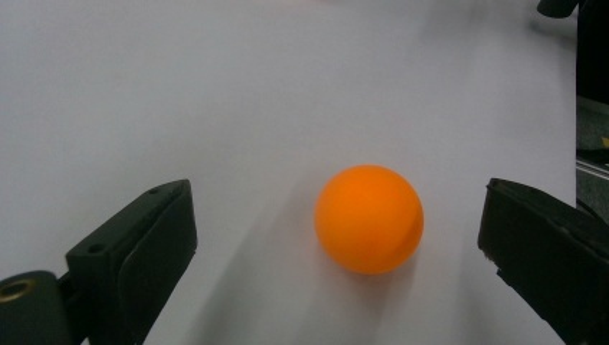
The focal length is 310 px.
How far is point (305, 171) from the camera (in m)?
0.15
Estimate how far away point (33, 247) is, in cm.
12.3
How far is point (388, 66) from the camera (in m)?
0.21
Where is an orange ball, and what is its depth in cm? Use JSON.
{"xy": [368, 210], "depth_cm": 10.3}
